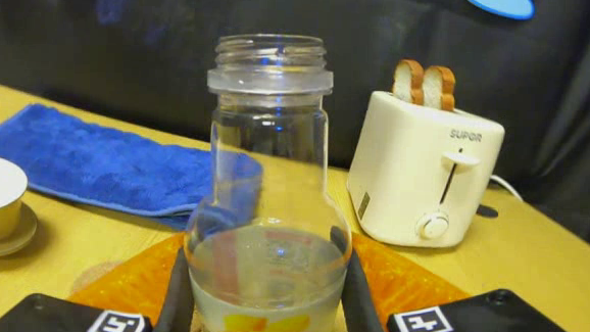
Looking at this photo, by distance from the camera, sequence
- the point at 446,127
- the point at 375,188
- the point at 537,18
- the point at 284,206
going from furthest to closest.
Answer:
the point at 537,18 > the point at 375,188 > the point at 446,127 > the point at 284,206

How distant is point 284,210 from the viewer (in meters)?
0.10

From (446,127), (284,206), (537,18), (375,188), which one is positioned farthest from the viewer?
(537,18)

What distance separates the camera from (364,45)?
45.2cm

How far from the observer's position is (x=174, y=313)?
8.7 centimetres

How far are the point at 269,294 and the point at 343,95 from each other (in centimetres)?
43.9

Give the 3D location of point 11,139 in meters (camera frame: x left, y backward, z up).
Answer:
(0.355, -0.298, 0.011)

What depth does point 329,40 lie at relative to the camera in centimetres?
45.0

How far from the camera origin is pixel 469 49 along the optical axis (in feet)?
1.46

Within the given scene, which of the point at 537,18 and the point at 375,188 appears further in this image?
the point at 537,18

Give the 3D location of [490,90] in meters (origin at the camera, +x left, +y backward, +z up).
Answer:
(-0.337, -0.472, 0.125)

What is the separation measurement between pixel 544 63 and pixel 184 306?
64.9 cm

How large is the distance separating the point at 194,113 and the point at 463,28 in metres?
0.48

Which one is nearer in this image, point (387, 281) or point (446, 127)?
point (387, 281)

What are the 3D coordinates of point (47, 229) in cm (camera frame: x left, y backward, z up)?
(21.6, -22.8, -8.1)

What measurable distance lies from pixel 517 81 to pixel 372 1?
0.31m

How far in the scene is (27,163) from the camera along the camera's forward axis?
27.9 cm

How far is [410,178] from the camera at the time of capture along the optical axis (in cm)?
30.6

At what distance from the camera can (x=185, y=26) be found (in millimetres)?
440

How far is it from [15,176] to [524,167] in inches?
30.15

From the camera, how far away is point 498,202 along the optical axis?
506mm

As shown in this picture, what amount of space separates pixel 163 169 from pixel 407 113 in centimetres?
27.5

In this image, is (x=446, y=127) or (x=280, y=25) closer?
(x=446, y=127)
